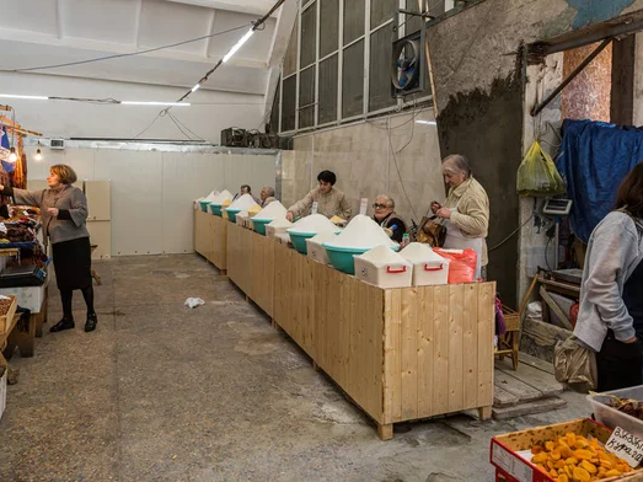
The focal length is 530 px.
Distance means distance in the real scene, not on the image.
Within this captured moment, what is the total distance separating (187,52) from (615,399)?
12.4m

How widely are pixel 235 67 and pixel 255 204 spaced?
253 inches

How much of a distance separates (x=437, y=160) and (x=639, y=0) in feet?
10.7

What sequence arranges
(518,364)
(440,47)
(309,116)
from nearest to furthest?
(518,364) → (440,47) → (309,116)

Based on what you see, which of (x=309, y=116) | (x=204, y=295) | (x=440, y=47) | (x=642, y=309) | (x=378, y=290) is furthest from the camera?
(x=309, y=116)

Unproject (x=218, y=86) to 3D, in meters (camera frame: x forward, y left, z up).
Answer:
(13.67, 2.64, 3.96)

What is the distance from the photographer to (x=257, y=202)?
30.0 ft

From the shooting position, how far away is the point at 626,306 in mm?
2159

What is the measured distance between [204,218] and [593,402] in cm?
878

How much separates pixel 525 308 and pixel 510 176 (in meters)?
1.25

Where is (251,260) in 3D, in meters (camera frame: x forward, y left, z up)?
(6.56, 0.86, -0.24)

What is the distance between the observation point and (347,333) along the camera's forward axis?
3.62 m

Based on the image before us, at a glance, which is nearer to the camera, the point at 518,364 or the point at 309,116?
the point at 518,364

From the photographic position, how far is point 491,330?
3414mm

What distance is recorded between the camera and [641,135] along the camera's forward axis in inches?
174

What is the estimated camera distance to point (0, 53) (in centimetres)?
1138

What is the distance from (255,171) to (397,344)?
951 centimetres

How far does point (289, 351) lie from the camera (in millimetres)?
4940

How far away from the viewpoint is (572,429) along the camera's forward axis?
81.0 inches

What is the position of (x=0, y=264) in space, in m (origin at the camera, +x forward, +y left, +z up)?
(4.87, 2.90, -0.22)

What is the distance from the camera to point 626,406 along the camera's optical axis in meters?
1.90

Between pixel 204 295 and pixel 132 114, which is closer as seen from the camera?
pixel 204 295

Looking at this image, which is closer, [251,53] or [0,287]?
[0,287]
